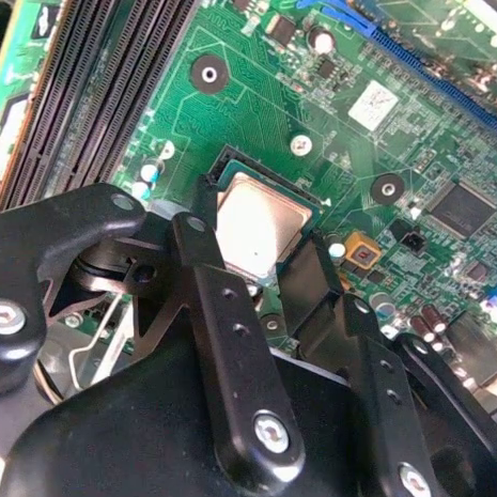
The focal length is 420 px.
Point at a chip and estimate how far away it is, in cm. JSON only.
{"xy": [461, 208], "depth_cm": 15.7}
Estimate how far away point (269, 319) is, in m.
0.186
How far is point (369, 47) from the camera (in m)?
0.131
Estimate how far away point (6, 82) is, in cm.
10.9
